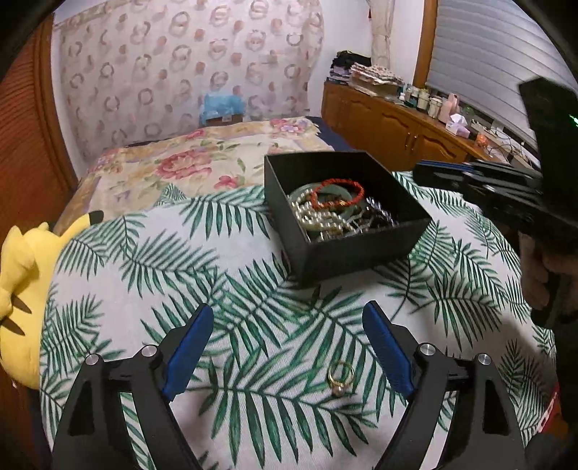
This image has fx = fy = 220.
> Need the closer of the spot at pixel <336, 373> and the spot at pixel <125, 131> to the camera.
the spot at pixel <336, 373>
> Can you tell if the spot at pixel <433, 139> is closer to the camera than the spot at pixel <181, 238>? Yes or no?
no
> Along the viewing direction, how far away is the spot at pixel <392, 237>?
roughly 17.0 cm
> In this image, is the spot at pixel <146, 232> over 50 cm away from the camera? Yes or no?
no
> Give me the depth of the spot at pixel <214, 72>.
roughly 134.8 cm
